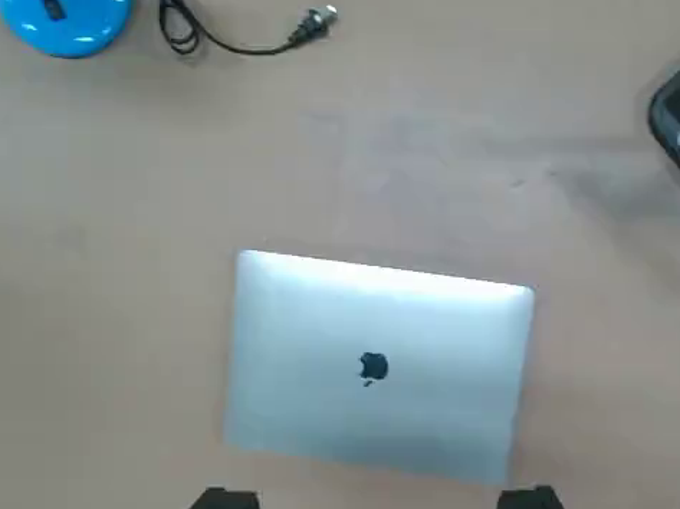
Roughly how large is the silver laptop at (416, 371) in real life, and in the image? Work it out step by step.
Physical span ≈ 30.7 cm
Edges: (230, 345), (520, 387)
Apparent span = √((520 - 230)² + (387 - 345)²) = 293 px
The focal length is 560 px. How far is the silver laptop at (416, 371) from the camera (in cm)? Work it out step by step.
Distance from the camera = focal length · physical span / apparent span = 560 · 30.7 / 293 = 58.7 cm
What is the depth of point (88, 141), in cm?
57.3
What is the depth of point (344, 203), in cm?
56.7
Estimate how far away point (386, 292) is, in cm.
56.6
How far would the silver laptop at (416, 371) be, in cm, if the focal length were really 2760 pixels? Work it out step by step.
Distance from the camera = focal length · physical span / apparent span = 2760 · 30.7 / 293 = 289.2 cm
